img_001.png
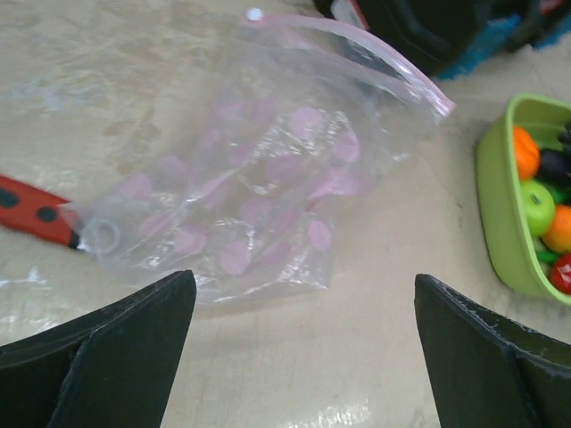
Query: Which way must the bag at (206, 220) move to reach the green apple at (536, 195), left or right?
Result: Right.
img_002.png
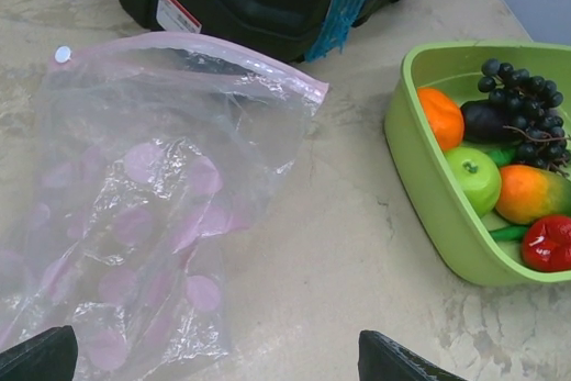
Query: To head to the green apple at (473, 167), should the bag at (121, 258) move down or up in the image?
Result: Up.
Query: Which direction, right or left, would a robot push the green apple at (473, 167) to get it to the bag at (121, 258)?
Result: Left.
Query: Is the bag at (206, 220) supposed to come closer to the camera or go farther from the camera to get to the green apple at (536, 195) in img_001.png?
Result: Farther.
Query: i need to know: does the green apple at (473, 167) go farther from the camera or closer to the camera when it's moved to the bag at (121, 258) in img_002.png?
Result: Closer.
